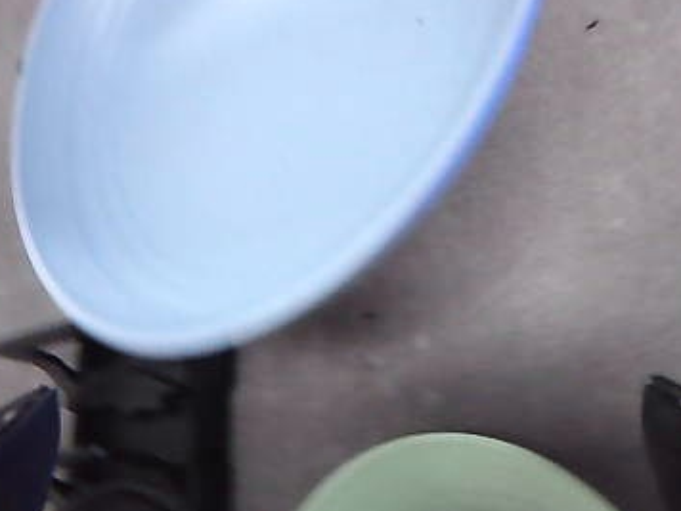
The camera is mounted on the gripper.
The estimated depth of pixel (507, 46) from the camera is 0.208 meters.
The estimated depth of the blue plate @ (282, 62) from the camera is 0.287 meters.
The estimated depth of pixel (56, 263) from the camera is 0.283 meters.
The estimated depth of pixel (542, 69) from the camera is 0.379 meters.
